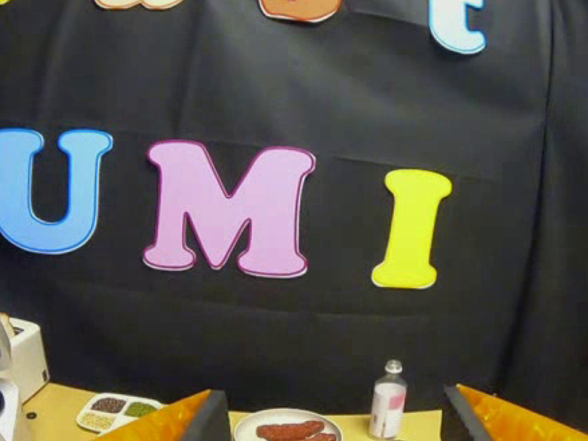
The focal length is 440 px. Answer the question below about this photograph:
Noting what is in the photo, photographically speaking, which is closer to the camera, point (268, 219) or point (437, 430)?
point (437, 430)

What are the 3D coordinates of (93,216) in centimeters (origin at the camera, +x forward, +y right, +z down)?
(88.4, -44.9, -0.6)

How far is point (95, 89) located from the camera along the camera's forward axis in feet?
2.824

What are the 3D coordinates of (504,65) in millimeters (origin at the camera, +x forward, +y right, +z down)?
(946, 538, -456)

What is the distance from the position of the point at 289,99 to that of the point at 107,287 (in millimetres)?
626

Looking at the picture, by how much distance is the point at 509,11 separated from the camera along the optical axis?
0.944 meters

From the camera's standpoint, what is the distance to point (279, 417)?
78.5cm

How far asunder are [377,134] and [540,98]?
0.490 metres

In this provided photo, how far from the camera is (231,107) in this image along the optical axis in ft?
2.935

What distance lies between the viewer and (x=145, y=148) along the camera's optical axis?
0.885m

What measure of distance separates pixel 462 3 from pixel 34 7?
1.123 m

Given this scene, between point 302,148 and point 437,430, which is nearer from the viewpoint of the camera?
point 437,430

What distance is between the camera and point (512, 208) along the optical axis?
3.167 ft

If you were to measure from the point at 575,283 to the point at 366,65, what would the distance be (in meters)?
0.763

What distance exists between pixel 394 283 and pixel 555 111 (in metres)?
0.676

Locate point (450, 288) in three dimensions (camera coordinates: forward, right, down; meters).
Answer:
(0.963, 0.370, 0.188)

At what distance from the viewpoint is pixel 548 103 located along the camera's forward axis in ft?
3.217

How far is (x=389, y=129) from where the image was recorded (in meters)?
0.928

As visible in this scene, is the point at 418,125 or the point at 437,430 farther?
the point at 418,125

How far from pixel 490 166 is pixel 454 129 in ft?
0.457

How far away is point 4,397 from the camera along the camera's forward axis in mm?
497
